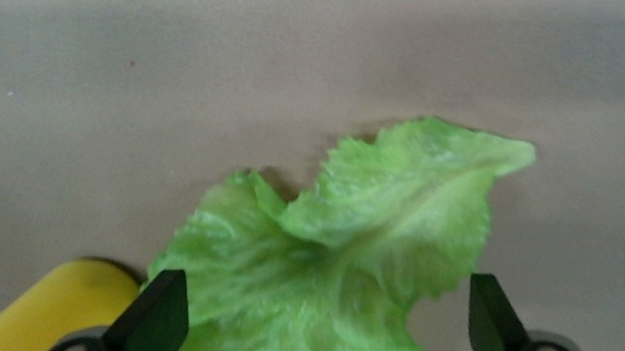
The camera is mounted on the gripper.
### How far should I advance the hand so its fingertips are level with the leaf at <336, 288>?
0.3 in

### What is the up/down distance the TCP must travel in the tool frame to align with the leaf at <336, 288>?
0.2 in down

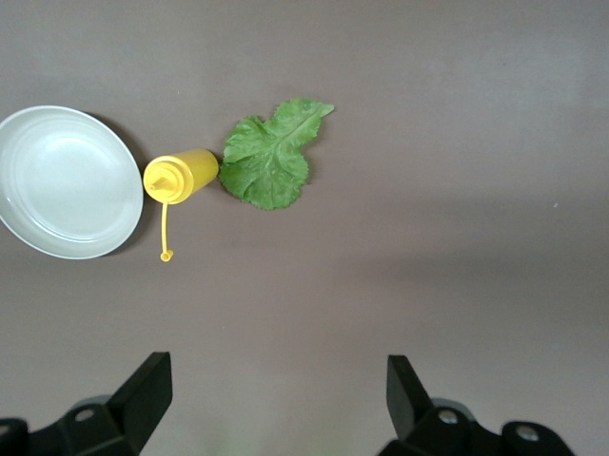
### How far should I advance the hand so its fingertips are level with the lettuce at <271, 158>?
12.9 in

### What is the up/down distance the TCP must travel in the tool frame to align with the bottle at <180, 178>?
3.4 in up

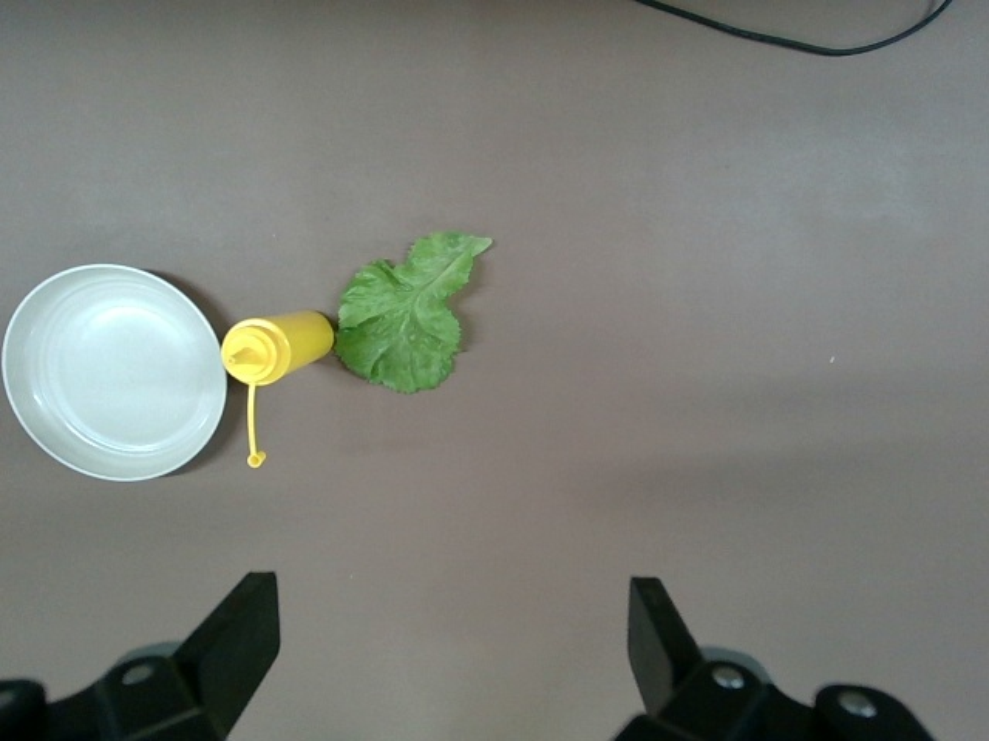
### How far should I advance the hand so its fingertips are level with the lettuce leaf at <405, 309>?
15.0 in

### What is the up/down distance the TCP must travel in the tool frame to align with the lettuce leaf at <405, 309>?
2.9 in up

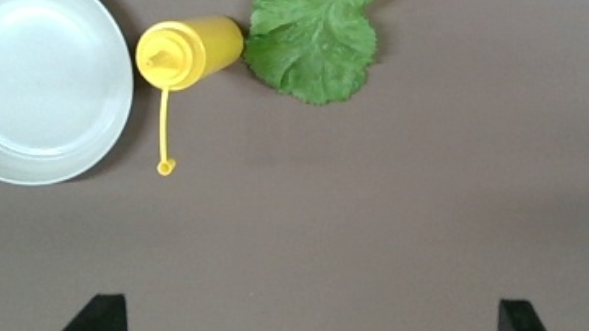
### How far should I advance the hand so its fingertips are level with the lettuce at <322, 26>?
15.4 in

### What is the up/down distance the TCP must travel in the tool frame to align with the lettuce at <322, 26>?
2.5 in up

